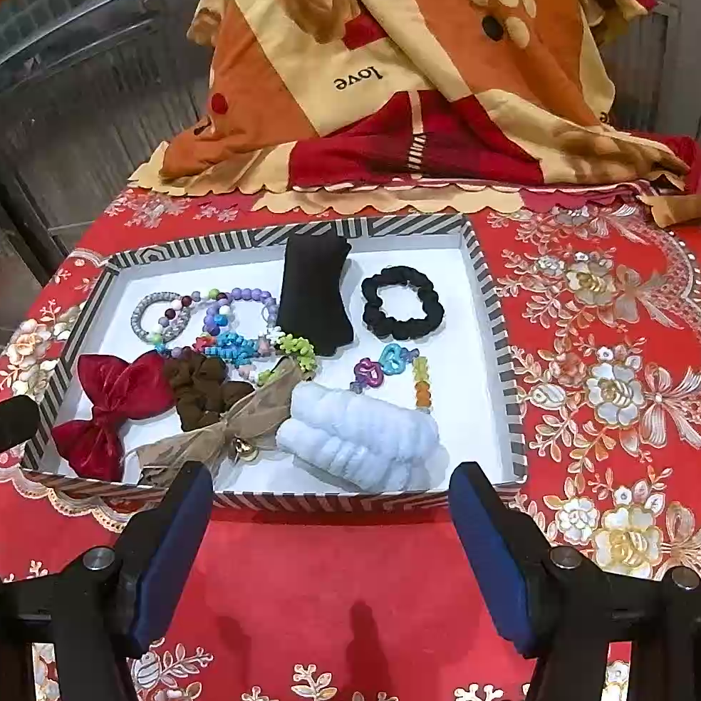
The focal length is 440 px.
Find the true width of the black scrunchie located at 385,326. 0.054 m
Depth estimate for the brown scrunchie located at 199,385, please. 0.285 m
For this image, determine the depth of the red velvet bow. 0.297 m
